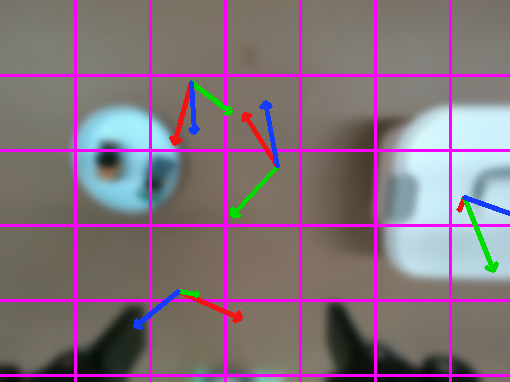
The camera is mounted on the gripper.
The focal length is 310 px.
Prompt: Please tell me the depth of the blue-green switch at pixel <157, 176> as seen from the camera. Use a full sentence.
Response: The camera's distance to the blue-green switch at pixel <157, 176> comes out to 53.0 cm.

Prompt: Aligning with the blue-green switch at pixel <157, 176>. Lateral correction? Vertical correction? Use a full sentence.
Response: Lining up the fingers on the blue-green switch at pixel <157, 176> means moving them 16.3 cm to the left and 6.1 cm up.

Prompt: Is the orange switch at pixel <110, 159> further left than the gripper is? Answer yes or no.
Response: yes

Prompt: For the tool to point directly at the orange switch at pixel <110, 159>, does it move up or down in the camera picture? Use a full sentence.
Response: Judging by the wrist camera, the tool tip reaches alignment with the orange switch at pixel <110, 159> by moving up.

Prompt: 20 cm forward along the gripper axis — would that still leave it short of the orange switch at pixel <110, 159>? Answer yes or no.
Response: yes

